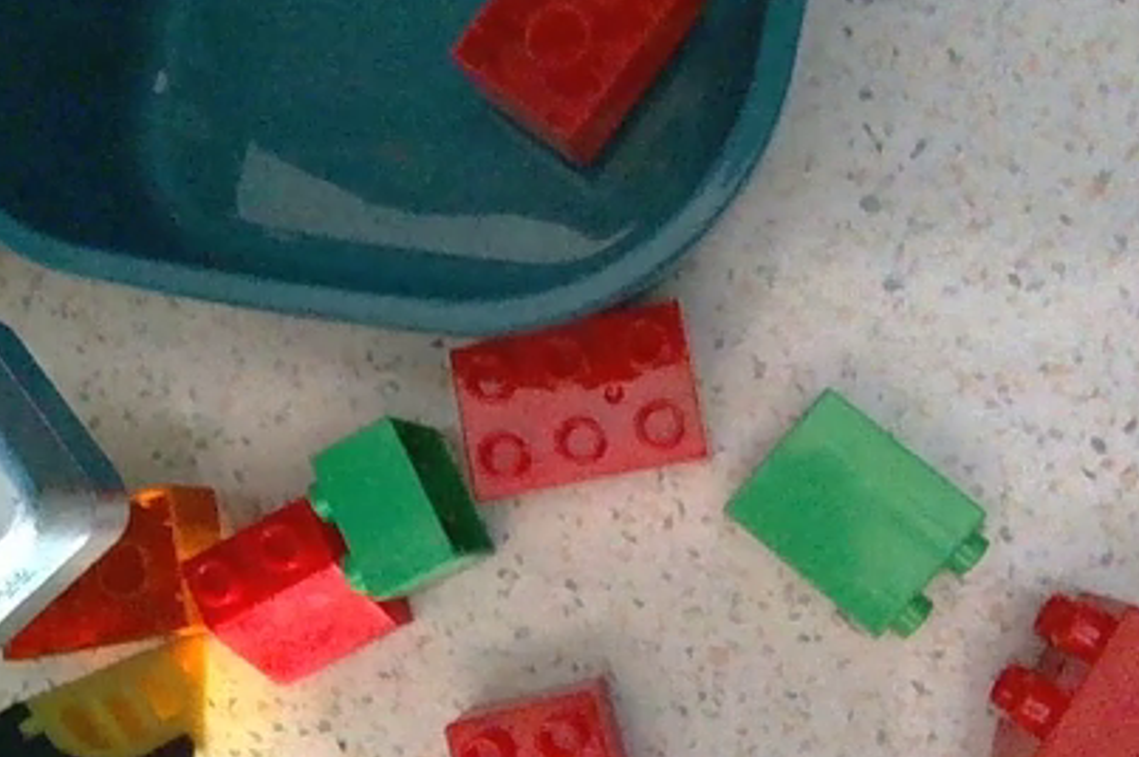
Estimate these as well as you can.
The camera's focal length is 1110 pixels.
Does dragging the green brick near (x=391, y=490) rightward take it away from the middle of the image? Answer: No
Should I tell a person facing the camera to turn to their right from the green lego near (x=843, y=504) to find the green brick near (x=391, y=490)? Answer: Yes
If the goal is to get the green lego near (x=843, y=504) farther from the photo's vertical midline, should I tap its right or left side? Answer: Left
